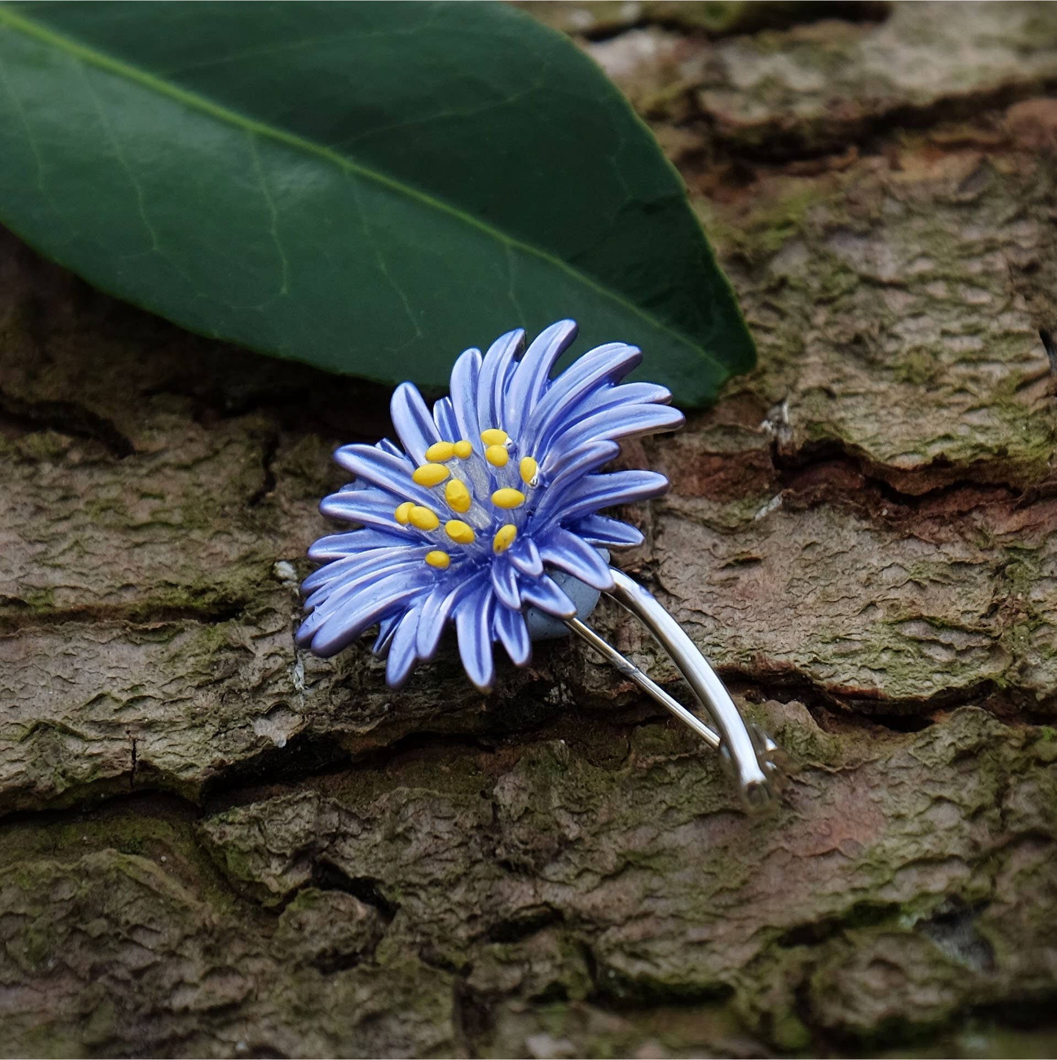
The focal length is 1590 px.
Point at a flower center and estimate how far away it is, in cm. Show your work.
Position in the image: (473, 497)
Edge pixels: (425, 561), (516, 443)
Apparent size = sqrt((516 - 425)**2 + (561 - 443)**2) = 149 px
Physical size ~ 1.1 cm
Distance = focal length * physical size / apparent size = 1590 * 1.1 / 149 = 11.7 cm
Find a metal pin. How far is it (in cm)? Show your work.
Position in the image: (703, 686)
Edge pixels: (612, 567), (775, 798)
Apparent size = sqrt((775 - 612)**2 + (798 - 567)**2) = 283 px
Physical size ~ 2.0 cm
Distance = focal length * physical size / apparent size = 1590 * 2.0 / 283 = 11.2 cm
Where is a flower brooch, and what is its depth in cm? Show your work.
Position in the image: (508, 528)
Edge pixels: (342, 447), (775, 748)
Apparent size = sqrt((775 - 342)**2 + (748 - 447)**2) = 527 px
Physical size ~ 3.8 cm
Distance = focal length * physical size / apparent size = 1590 * 3.8 / 527 = 11.5 cm
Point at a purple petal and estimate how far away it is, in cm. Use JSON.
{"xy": [612, 430], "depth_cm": 11.4}
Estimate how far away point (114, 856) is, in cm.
11.2
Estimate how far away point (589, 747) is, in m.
0.115
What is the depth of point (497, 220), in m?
0.128
